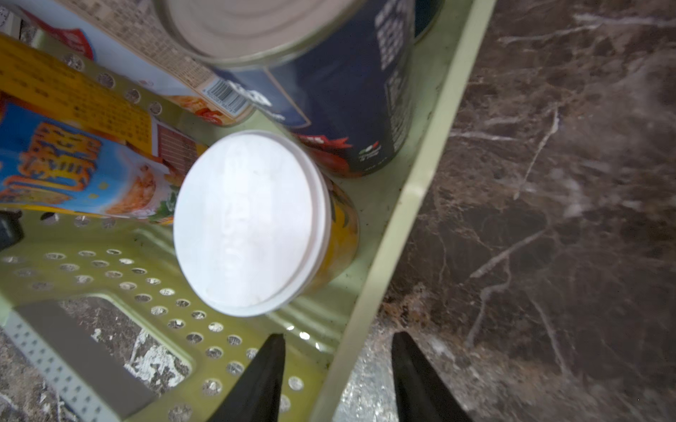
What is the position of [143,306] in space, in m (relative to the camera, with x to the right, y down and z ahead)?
(-0.114, 0.052, 0.138)

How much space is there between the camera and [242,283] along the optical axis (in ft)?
0.280

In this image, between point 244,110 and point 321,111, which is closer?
point 321,111

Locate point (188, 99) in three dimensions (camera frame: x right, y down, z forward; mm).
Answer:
(-95, -66, 151)

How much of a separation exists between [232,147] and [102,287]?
0.126m

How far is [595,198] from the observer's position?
0.125m

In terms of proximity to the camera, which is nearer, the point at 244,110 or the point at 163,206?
the point at 163,206

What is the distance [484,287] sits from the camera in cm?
13.3

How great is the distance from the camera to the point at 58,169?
0.099 meters

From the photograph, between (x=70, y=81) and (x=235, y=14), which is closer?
(x=235, y=14)

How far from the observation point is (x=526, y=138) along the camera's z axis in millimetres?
136

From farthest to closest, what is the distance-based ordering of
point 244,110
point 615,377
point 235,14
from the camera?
point 244,110, point 615,377, point 235,14

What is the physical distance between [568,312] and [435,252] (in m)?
0.067

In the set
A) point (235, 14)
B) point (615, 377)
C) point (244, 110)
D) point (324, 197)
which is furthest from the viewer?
point (244, 110)

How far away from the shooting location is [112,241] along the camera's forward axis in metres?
0.184

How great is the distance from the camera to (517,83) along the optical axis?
14.0 cm

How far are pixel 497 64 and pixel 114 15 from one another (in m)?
0.194

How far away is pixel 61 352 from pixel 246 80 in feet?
0.422

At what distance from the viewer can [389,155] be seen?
0.139 meters

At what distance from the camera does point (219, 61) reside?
62 mm

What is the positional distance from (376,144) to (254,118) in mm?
116

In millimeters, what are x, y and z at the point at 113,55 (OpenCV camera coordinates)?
(-108, -69, 114)

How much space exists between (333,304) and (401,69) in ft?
0.409
